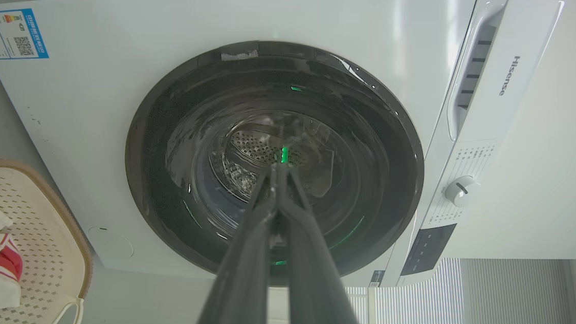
From the lens, the spot at 111,215 is about 0.523 metres away.
The Euclidean distance from the spot at 503,62 to the spot at 111,215 measures 0.753 metres.
The straight-line distance between the spot at 536,51 and the spot at 29,117 is 0.828 metres.
From where the picture was taken, the spot at 536,51 is about 0.336 metres away.
The spot at 404,179 and the spot at 490,30 sit about 0.236 metres from each other.
